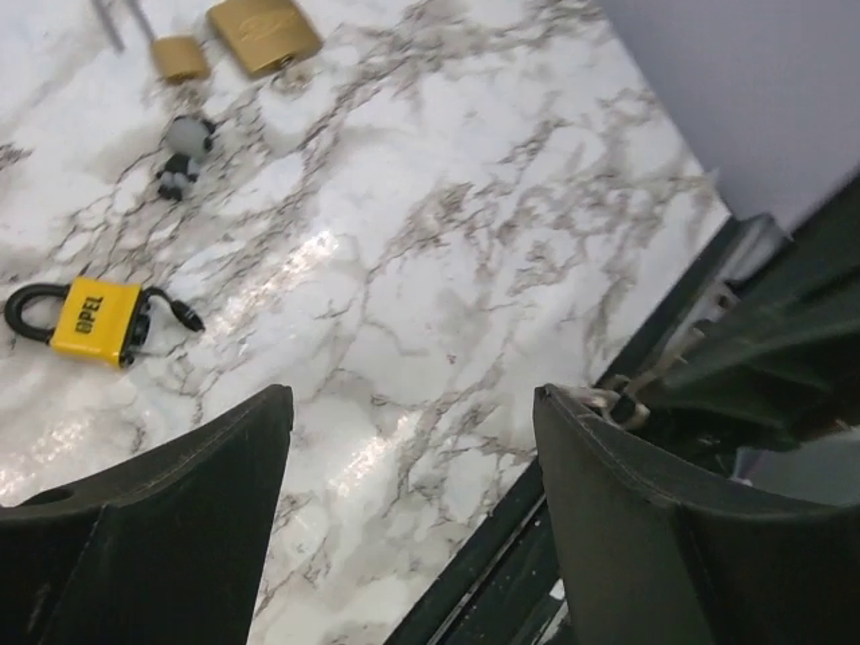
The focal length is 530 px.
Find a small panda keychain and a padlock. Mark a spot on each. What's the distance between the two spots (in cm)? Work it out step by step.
Small panda keychain: at (190, 133), depth: about 32.9 cm
Padlock: at (102, 325), depth: about 28.2 cm
Difference in the image plane: about 12.4 cm
Depth difference = 32.9 - 28.2 = 4.7 cm
Straight-line distance = sqrt(difference in the image plane^2 + depth difference^2) = sqrt(12.4^2 + 4.7^2) = 13.3 cm
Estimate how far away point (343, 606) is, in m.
0.340
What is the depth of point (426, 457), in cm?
38.6
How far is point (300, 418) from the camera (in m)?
0.350
